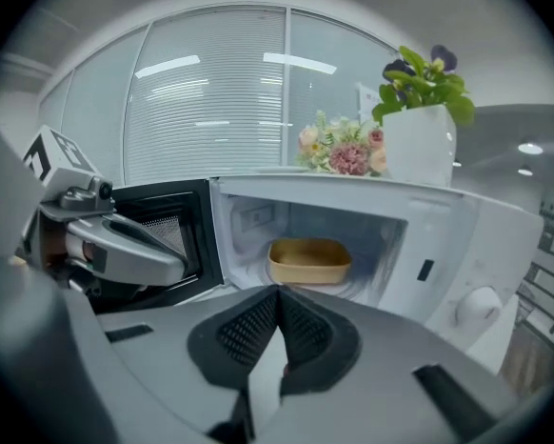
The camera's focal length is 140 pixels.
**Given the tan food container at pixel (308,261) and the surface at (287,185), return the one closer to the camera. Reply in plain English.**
From the camera's viewpoint, the closer of the tan food container at pixel (308,261) and the surface at (287,185) is the surface at (287,185).

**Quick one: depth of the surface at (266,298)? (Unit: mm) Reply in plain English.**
The estimated depth of the surface at (266,298) from the camera is 94 mm.

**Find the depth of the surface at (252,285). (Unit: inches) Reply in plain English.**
Relative to the camera, the surface at (252,285) sits at a depth of 10.7 in.

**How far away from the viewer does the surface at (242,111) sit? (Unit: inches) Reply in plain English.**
The surface at (242,111) is at a depth of 27.1 in.

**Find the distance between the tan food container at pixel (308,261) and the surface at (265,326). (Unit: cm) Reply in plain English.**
The estimated distance from the surface at (265,326) to the tan food container at pixel (308,261) is 25.3 cm.

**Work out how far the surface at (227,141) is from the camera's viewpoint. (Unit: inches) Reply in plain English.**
The camera sees the surface at (227,141) at a depth of 29.1 in.

